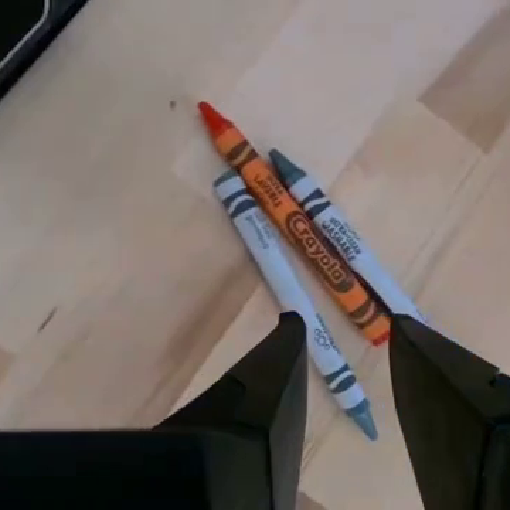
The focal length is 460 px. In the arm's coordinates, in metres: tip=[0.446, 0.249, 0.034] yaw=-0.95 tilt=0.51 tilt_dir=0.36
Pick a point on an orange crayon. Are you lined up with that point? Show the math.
Orange crayon: at (292, 240)
Where the gripper would land: (329, 329)
Gap right in the picture: about -0.013 m
Gap up in the picture: about 0.027 m
Picture right, in the arm's axes = (cos(yaw), sin(yaw)) = (cos(-0.95), sin(-0.95)) = (0.582, -0.813)
Picture up, in the arm's axes = (-sin(yaw), cos(yaw)) = (0.813, 0.582)
Move = gap right * picture right + gap up * picture up = -0.013 * (0.582, -0.813) + 0.027 * (0.813, 0.582) = (0.014, 0.026) m
Target = tip + move = (0.446, 0.249) + (0.014, 0.026) = (0.460, 0.275) m
Length of the move = sqrt(0.014^2 + 0.026^2) = 0.030 m
Lined up (within 0.02 m)? 0.030 >= 0.02, so no
